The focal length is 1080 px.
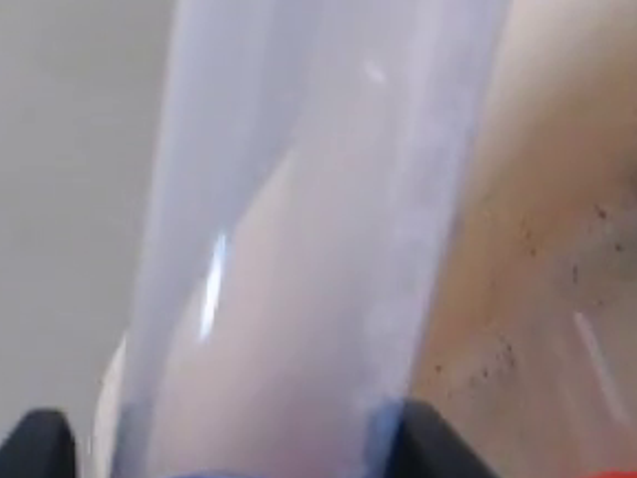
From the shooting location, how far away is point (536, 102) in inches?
14.79

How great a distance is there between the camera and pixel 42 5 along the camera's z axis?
66.2 centimetres

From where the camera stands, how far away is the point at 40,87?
2.004 ft

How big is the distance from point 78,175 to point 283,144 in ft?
1.530

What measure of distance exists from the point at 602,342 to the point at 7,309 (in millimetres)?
273

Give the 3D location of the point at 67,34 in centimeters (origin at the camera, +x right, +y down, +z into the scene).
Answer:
(-15.0, -12.3, 63.7)

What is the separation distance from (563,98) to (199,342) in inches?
11.50

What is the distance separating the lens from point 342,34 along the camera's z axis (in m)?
0.103

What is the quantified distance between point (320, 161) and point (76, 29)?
0.561m

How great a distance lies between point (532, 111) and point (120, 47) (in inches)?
12.09

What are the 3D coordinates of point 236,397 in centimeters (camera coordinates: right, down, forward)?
(-0.8, 1.6, 10.8)

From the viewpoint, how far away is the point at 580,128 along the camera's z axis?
15.37 inches

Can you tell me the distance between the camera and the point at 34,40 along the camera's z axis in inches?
25.29

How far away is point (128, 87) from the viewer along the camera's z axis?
1.925ft

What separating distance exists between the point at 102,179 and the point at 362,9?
459 millimetres

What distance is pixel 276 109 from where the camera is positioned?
10.5cm

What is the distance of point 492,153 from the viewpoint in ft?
1.241

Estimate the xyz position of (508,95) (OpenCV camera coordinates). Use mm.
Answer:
(63, -48, 367)
